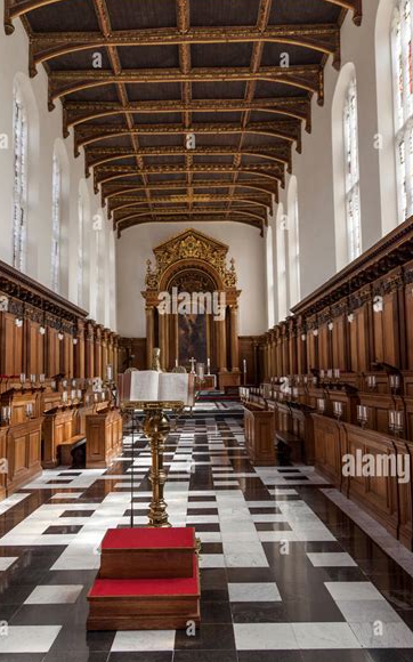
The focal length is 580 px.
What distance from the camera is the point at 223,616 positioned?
399 cm

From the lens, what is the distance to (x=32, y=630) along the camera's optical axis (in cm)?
377

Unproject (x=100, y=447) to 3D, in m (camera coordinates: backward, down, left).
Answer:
(-10.40, 2.10, 1.89)

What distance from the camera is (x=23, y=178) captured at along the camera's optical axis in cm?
1421

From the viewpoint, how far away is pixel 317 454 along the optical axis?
32.2 ft

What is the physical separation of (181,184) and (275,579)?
846 inches

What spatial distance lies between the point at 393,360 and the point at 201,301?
20.0 m

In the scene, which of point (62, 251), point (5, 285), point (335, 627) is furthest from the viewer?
point (62, 251)

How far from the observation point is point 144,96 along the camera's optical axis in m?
17.6

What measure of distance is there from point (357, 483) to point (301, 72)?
1207cm

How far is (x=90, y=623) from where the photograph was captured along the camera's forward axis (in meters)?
3.76

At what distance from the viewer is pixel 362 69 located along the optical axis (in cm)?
1189

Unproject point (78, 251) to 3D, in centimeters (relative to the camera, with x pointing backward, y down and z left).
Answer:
(-1950, -266, 431)

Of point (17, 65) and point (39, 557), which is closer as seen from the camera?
point (39, 557)

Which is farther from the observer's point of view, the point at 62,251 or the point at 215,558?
the point at 62,251

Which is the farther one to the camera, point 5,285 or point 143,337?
point 143,337

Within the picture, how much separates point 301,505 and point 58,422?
5.46 metres

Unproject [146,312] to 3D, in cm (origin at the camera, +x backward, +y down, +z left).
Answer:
(-2922, -95, 301)

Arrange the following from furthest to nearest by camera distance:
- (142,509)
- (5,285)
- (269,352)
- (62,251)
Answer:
(269,352) > (62,251) > (5,285) > (142,509)

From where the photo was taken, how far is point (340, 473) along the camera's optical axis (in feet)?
26.6

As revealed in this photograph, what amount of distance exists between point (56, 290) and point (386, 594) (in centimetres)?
1468

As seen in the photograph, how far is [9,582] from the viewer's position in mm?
4668

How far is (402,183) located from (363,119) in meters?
2.01
